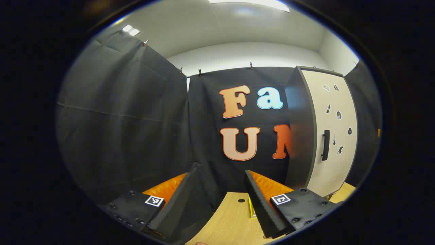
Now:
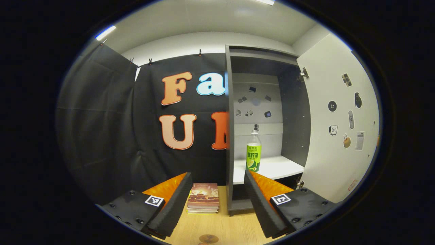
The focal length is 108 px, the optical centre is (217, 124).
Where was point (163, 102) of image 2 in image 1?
[224, 115]
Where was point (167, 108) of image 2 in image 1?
[228, 121]
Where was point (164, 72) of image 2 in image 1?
[219, 85]
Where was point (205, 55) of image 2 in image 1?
[257, 68]
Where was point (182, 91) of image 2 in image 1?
[243, 104]
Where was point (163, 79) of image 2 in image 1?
[220, 92]
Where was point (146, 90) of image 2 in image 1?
[203, 102]
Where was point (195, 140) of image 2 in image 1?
[258, 151]
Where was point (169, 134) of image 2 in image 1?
[231, 147]
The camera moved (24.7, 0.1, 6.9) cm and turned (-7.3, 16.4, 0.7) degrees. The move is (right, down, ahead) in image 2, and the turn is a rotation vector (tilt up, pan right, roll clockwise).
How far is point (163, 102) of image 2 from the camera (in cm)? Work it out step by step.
Same point in image 1: (224, 115)
Lens distortion: too large to triangulate
Depth ≈ 81.3 cm
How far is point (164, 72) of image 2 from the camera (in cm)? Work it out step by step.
Same point in image 1: (219, 85)
Lens distortion: too large to triangulate
Depth ≈ 84.3 cm
